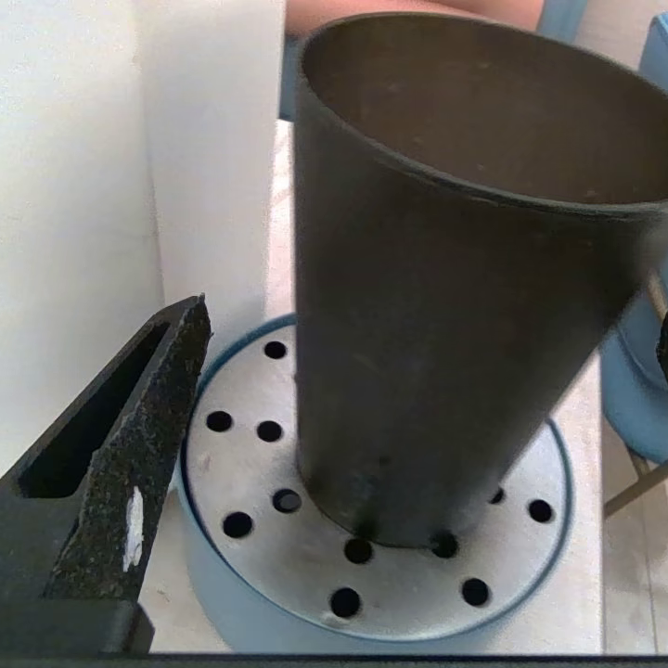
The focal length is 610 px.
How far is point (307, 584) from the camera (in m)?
0.153
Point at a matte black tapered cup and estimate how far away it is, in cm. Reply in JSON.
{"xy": [505, 168], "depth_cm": 14.7}
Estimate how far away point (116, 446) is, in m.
0.084
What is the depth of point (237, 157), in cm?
17.1
